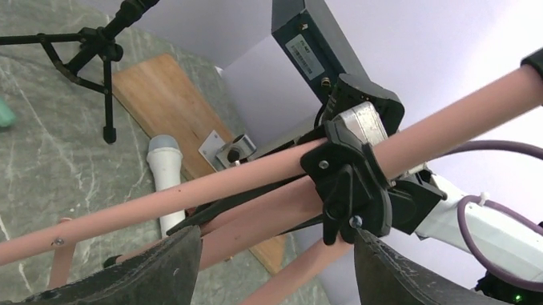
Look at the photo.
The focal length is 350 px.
Horizontally speaking, is the white microphone located at (165, 156) right of the tool tip? (yes/no)
No.

remaining gripper advance to the white microphone located at (165, 156) in mm?
270 millimeters.

